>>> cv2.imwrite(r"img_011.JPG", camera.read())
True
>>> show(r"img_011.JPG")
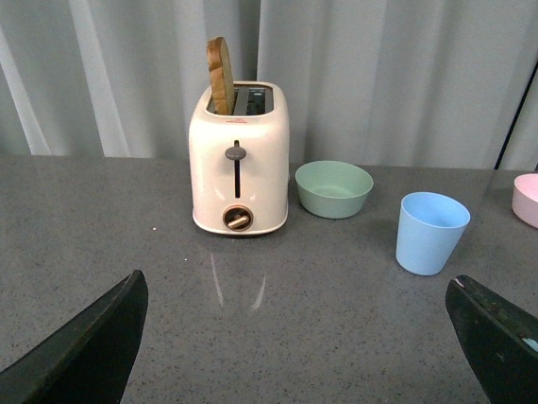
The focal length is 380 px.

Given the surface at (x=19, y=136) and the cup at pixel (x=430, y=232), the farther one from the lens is the surface at (x=19, y=136).
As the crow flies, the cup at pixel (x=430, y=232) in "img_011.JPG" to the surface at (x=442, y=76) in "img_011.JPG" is 366 millimeters.
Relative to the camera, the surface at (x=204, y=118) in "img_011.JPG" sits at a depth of 459 millimeters.
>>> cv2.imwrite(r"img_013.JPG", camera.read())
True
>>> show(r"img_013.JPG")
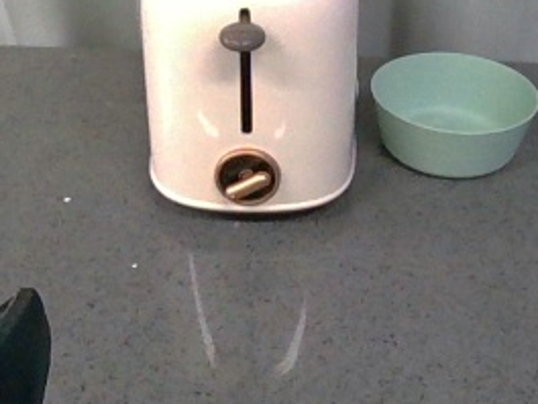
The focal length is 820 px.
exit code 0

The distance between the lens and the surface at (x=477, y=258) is 499 millimeters.
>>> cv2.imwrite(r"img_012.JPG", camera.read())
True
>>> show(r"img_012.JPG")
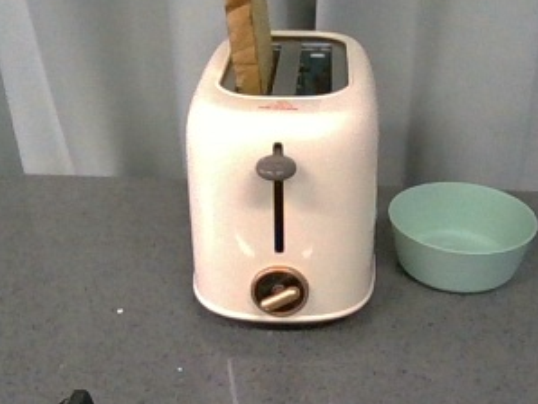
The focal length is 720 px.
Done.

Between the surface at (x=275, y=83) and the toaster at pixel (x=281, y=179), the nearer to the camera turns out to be the toaster at pixel (x=281, y=179).
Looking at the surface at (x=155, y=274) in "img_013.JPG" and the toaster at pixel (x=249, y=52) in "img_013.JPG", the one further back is the surface at (x=155, y=274) in "img_013.JPG".
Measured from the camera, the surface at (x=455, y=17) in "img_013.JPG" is 714 millimeters away.
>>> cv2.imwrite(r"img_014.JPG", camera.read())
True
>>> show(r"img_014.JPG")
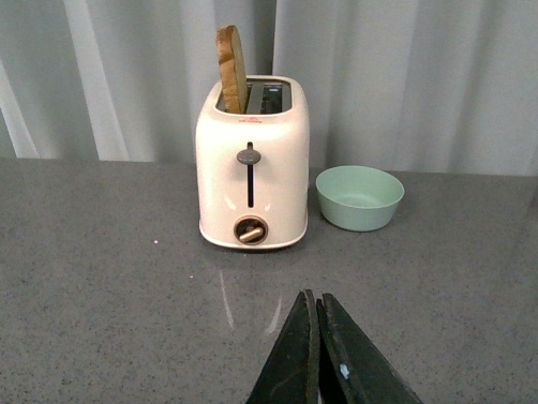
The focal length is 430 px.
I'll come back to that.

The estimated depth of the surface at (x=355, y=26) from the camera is 634 millimeters.
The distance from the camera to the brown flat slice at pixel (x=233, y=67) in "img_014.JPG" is 487 millimeters.
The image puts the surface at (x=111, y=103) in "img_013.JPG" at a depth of 664 millimeters.
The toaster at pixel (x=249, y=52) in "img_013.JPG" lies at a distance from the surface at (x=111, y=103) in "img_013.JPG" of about 271 millimeters.
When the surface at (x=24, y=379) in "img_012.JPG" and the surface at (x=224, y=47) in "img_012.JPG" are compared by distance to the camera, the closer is the surface at (x=24, y=379) in "img_012.JPG".
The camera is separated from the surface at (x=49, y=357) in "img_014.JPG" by 384 millimeters.
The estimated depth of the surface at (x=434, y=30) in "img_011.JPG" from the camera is 616 millimeters.
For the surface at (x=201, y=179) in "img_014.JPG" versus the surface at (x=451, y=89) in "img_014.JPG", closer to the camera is the surface at (x=201, y=179) in "img_014.JPG".
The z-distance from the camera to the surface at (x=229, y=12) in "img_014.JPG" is 601 millimeters.
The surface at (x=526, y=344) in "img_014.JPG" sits 400 millimeters from the camera.
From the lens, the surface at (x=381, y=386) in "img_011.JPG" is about 338 millimeters away.
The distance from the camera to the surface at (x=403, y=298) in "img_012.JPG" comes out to 558 millimeters.
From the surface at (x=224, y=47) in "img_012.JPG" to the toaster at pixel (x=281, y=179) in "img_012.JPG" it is 174 millimeters.
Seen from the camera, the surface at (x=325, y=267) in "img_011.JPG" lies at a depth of 477 millimeters.
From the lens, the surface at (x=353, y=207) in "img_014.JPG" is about 536 millimeters away.
